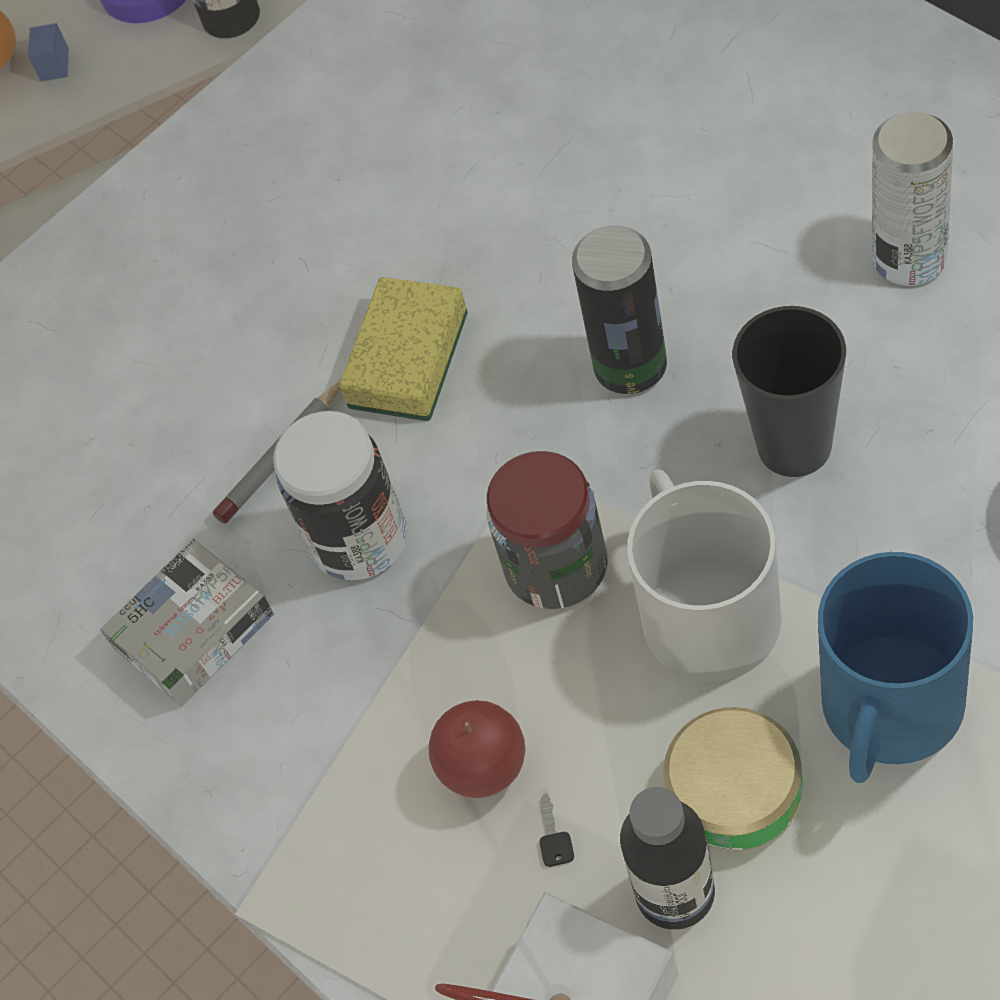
the jar at (546, 530)–the can at (911, 197) distance: 0.34 m
the mug at (705, 567) depth estimate: 1.37 m
the jar at (546, 530) camera range: 1.30 m
the can at (911, 197) depth (from camera): 1.38 m
camera-nearest of the point at (642, 586) and the point at (106, 367): The point at (642, 586)
